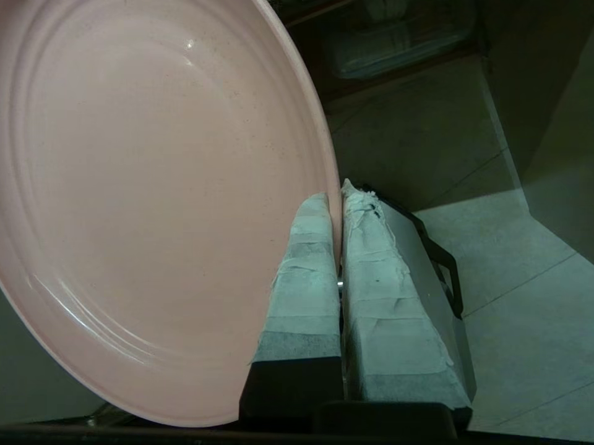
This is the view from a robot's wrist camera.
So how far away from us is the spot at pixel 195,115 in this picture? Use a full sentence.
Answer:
Seen from the camera, the spot at pixel 195,115 lies at a depth of 0.169 m.
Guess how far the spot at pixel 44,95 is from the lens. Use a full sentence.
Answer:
In camera coordinates, the spot at pixel 44,95 has a depth of 0.181 m.
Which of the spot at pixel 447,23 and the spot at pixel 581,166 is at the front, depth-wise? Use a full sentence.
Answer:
The nearer to the camera, of the spot at pixel 447,23 and the spot at pixel 581,166, is the spot at pixel 581,166.
